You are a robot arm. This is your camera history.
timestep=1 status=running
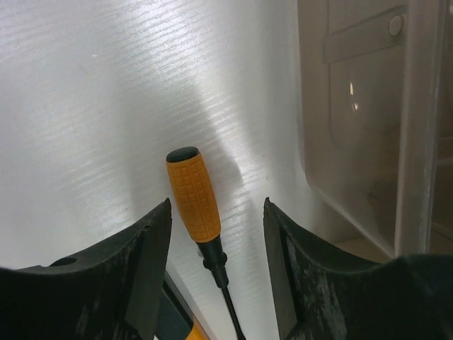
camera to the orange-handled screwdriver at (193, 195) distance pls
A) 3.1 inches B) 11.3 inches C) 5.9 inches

C

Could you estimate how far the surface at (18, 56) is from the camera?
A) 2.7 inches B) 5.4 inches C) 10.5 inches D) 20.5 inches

B

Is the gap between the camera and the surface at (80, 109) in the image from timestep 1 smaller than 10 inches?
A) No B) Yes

B

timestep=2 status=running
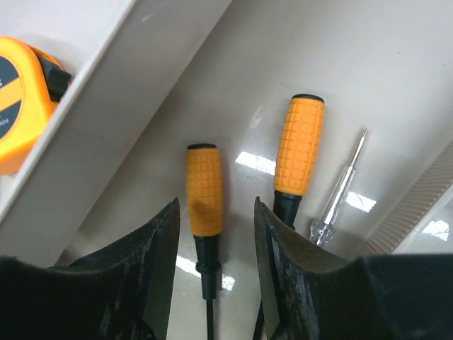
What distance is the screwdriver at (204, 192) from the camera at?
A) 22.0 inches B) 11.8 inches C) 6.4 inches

C

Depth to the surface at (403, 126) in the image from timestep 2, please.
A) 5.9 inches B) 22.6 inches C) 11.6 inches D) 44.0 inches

A

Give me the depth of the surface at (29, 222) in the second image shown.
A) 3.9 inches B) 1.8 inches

A

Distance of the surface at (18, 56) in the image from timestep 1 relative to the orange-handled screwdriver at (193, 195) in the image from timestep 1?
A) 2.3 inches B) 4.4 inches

B

